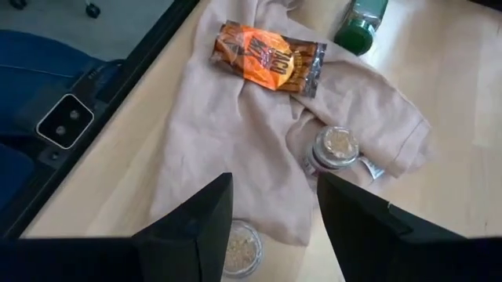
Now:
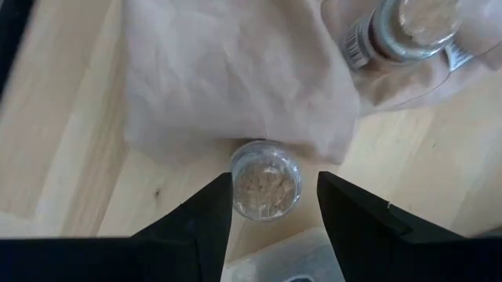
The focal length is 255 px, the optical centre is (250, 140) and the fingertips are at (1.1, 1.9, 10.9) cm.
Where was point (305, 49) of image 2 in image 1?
[274, 160]
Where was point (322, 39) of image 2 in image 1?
[285, 154]
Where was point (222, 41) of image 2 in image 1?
[223, 154]
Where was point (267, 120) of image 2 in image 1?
[251, 205]
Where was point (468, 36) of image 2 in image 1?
[375, 157]
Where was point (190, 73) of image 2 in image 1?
[202, 172]
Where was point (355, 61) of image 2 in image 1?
[308, 169]
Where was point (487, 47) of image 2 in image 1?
[386, 163]
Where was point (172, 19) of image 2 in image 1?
[194, 139]
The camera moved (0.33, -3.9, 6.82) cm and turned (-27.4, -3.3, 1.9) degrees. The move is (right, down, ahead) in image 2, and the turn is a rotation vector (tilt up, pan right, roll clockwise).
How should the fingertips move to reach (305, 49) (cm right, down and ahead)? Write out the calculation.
Same point in image 1: (274, 160)
Lens distortion: small
Without the rotation = (274, 160) rotated by (27.4, 3.3, -1.9) degrees = (290, 31)
Parallax in y = 31 - 49 = -18 px
Pixels from centre = 31 - 140 = -109 px
Depth = (focal length · move down - pixels from centre · move ahead) / parallax = (255 · (-3.9) - (-109) · 6.82) / (-18) = (-994.5 - (-743.38)) / (-18) = -251.12 / (-18) = 14.0 cm
Right of the camera = (x - centre x) · depth / focal length = (305 - 250) · 14.0 / 255 = 3.0 cm
Down from the camera = (y - centre y) · depth / focal length = (49 - 140) · 14.0 / 255 = -5.0 cm
From the fingertips = (right, down, depth) - fingertips = (3.0, -5.0, 14.0) - (1.1, 1.9, 10.9) = (1.9, -6.9, 3.1) cm
Between the fingers? no
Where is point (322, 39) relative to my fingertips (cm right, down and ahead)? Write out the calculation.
Same point in image 1: (285, 154)
Lens distortion: small
Without the rotation = (285, 154) rotated by (27.4, 3.3, -1.9) degrees = (303, 23)
Parallax in x = 303 - 322 = -19 px
Pixels from centre = 303 - 250 = 53 px
Depth = (focal length · move right - pixels from centre · move ahead) / parallax = (255 · 0.33 - 53 · 6.82) / (-19) = (84.15 - 361.46) / (-19) = -277.31 / (-19) = 14.6 cm
Right of the camera = (x - centre x) · depth / focal length = (322 - 250) · 14.6 / 255 = 4.1 cm
Down from the camera = (y - centre y) · depth / focal length = (39 - 140) · 14.6 / 255 = -5.8 cm
From the fingertips = (right, down, depth) - fingertips = (4.1, -5.8, 14.6) - (1.1, 1.9, 10.9) = (3.0, -7.7, 3.7) cm
Between the fingers? no
